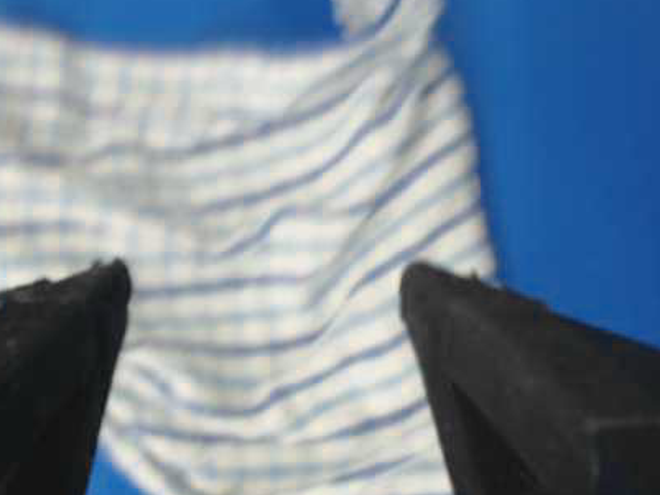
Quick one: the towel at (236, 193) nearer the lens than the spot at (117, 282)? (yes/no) No
